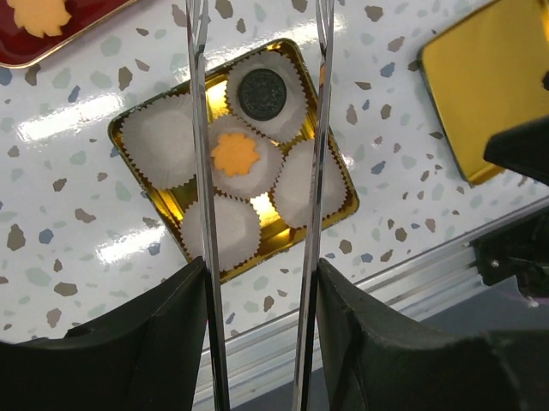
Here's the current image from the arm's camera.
Along the line the hand is pointing, how far ahead of the fingertips does the red tray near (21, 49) lie?
Answer:
8.0 inches.
Along the line the hand is pointing, how far ahead of the fingertips does the orange flower-shaped cookie near (235, 154) lie?
Answer:
6.6 inches.
Give the lateral move that would center the gripper on the orange flower-shaped cookie near (235, 154).
Answer:
1.3 inches left.
Based on this wrist cam shot, is the red tray left of where the TCP is now?
Answer:
Yes.
